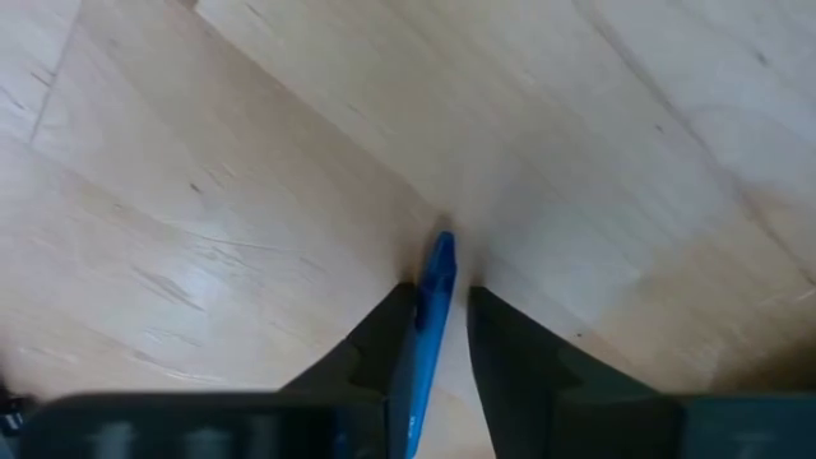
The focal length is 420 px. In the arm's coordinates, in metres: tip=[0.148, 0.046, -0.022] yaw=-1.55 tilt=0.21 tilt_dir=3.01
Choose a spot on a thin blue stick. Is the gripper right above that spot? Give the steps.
Thin blue stick: pixel (434, 306)
Going straight down, the gripper lands at: (448, 296)
Offset right in the picture ~ -0.004 m
Offset up in the picture ~ 0.007 m (as if seen from straight overhead; perspective puts the point's pixel below the landing spot)
Picture right, in the arm's axes = (cos(yaw), sin(yaw)) = (cos(-1.55), sin(-1.55)) = (0.021, -1.000)
Picture up, in the arm's axes = (-sin(yaw), cos(yaw)) = (1.000, 0.021)
Move = offset right * picture right + offset up * picture up = -0.004 * (0.021, -1.000) + 0.007 * (1.000, 0.021) = (0.007, 0.004) m
Goal = tip + move = (0.148, 0.046) + (0.007, 0.004) = (0.155, 0.050) m
Length of the move = sqrt(0.007**2 + 0.004**2) = 0.008 m
Lined up (within 0.02 m)? 0.008 < 0.02, so yes
